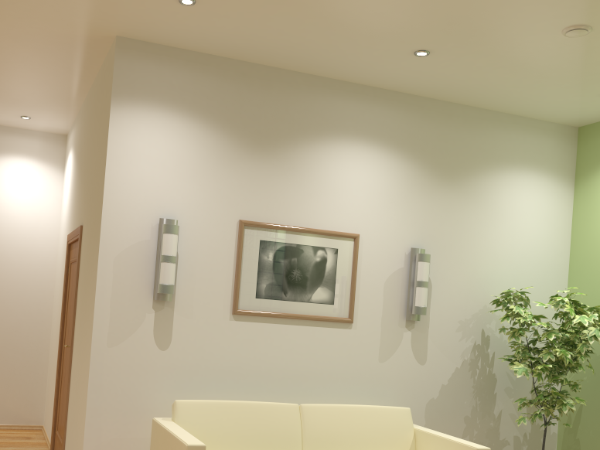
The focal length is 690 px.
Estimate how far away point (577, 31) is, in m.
4.12
